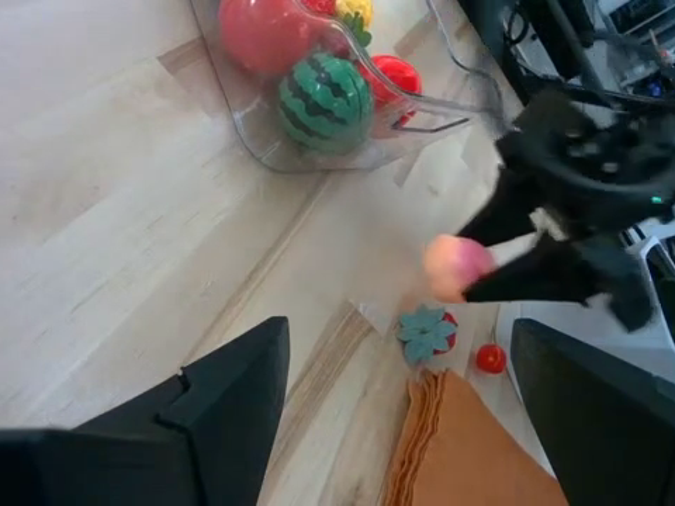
What's the depth of the striped watermelon in this frame? Answer in a sentence. If it isn't there, say 'can't see it'. The striped watermelon appears at a camera distance of 0.255 meters.
Point (214, 40) closer than 0.1 meters to the lens? Answer yes or no. no
